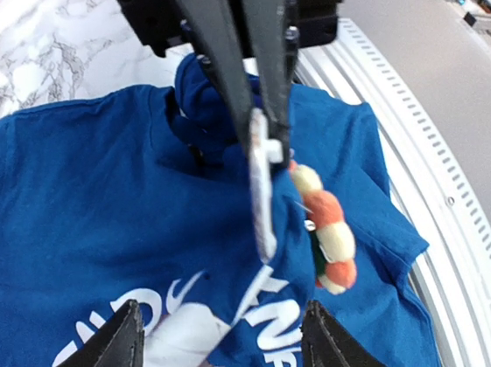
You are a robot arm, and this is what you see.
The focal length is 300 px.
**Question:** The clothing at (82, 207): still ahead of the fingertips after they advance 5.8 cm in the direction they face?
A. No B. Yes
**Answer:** B.

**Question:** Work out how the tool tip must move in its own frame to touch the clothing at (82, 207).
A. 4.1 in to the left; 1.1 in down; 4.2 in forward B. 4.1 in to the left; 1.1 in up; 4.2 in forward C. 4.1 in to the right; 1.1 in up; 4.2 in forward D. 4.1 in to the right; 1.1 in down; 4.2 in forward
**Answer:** A.

